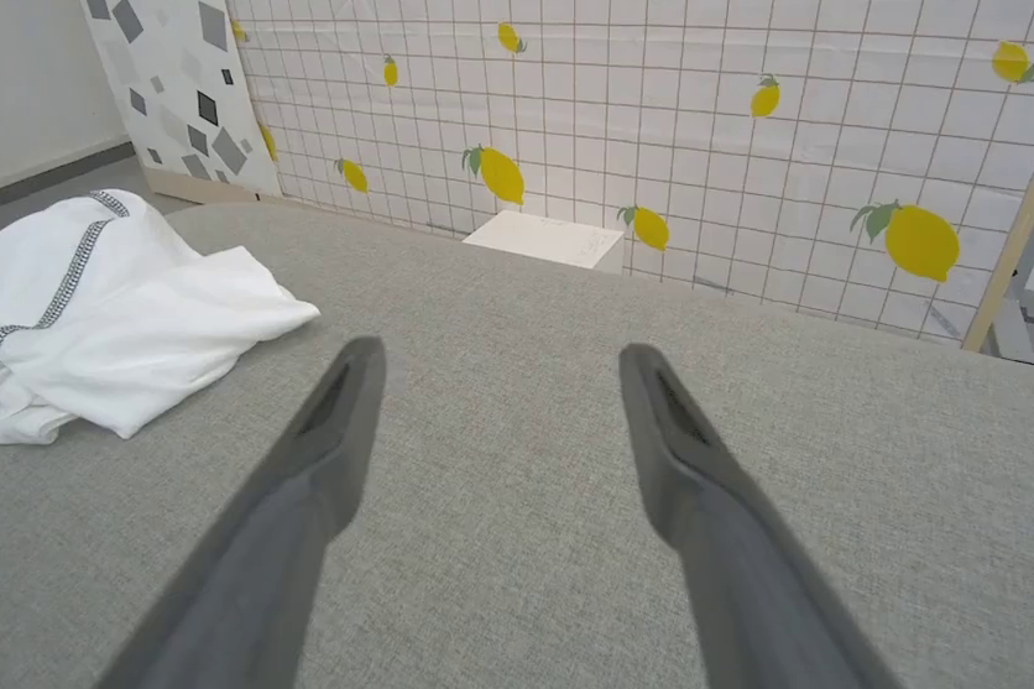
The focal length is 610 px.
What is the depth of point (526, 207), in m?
1.008
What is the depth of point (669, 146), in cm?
82.7
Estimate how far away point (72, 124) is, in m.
1.814
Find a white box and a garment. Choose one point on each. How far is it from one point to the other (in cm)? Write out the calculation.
White box: pixel (526, 234), depth ≈ 95.4 cm
Garment: pixel (87, 320), depth ≈ 30.7 cm
Difference across the image ≈ 29.6 cm
Depth difference = 95.4 - 30.7 = 64.7 cm
Straight-line distance = √(difference across the image² + depth difference²) = √(29.6² + 64.7²) = 71.1 cm
